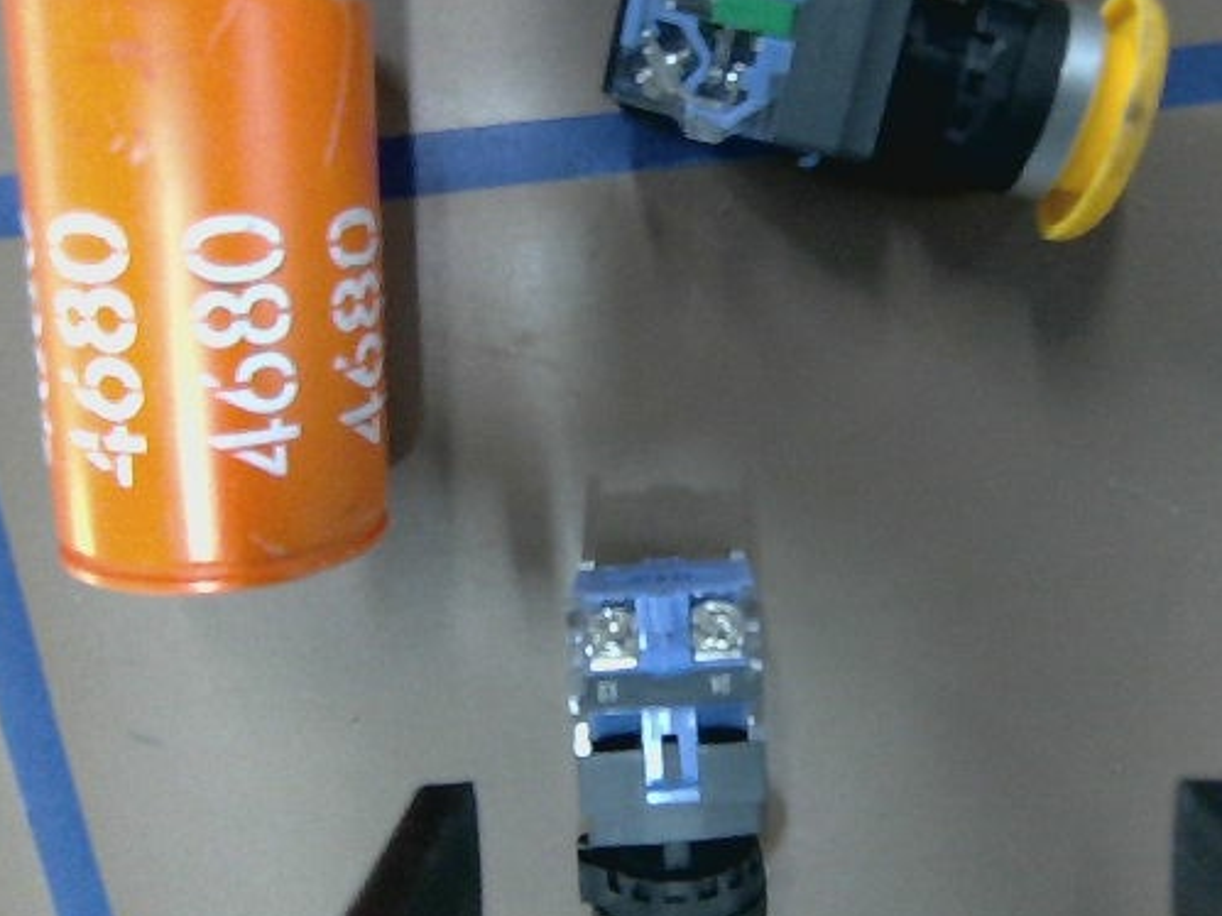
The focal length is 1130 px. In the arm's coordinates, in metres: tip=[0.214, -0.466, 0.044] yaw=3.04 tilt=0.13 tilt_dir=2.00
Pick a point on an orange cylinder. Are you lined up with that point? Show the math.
Orange cylinder: pixel (194, 135)
Where the gripper would land: (793, 642)
Offset right in the picture: about -0.078 m
Offset up in the picture: about 0.092 m
Picture right, in the arm's axes = (cos(yaw), sin(yaw)) = (cos(3.04), sin(3.04)) = (-0.995, 0.101)
Picture up, in the arm's axes = (-sin(yaw), cos(yaw)) = (-0.101, -0.995)
Move = offset right * picture right + offset up * picture up = -0.078 * (-0.995, 0.101) + 0.092 * (-0.101, -0.995) = (0.068, -0.099) m
Target = tip + move = (0.214, -0.466) + (0.068, -0.099) = (0.282, -0.565) m
Length of the move = sqrt(0.068^2 + (-0.099)^2) = 0.120 m
Lined up (within 0.02 m)? 0.120 >= 0.02, so no
